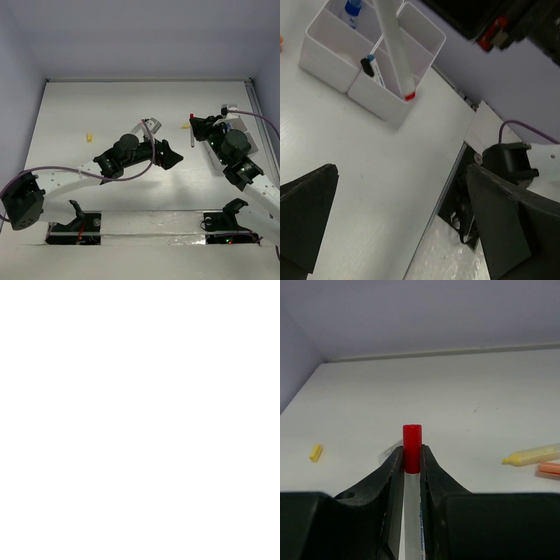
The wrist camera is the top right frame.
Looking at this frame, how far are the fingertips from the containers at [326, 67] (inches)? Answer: about 11 in
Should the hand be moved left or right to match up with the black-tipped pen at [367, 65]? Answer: left
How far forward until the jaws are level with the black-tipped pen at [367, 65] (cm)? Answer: about 23 cm
